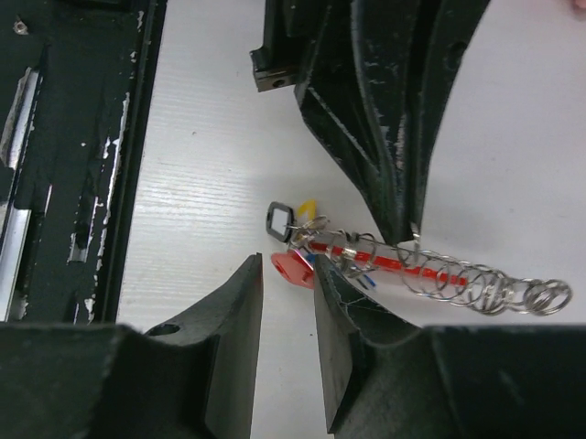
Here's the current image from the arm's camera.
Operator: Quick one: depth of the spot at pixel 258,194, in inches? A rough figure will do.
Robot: 10
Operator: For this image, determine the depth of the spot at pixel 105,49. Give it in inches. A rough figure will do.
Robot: 10
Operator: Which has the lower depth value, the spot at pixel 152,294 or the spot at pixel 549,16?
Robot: spot at pixel 152,294
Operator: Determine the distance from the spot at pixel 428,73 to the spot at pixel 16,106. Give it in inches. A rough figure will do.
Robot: 10
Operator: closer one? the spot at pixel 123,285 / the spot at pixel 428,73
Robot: spot at pixel 428,73
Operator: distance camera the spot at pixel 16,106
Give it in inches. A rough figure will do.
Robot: 9
